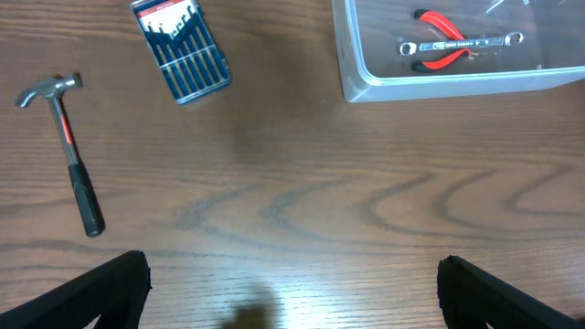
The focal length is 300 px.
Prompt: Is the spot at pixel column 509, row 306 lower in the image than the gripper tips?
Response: yes

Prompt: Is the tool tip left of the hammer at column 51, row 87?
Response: no

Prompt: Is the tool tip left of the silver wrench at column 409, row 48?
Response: yes

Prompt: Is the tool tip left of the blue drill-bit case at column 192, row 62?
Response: no

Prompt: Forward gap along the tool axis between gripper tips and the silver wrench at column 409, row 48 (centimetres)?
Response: 34 cm

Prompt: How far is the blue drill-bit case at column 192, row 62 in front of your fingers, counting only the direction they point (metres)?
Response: 0.29 m

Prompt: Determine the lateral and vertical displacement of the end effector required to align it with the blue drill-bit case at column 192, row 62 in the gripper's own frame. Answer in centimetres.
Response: left: 12 cm, up: 3 cm

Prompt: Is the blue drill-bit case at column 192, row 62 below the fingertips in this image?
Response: no

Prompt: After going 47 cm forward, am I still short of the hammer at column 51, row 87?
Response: no

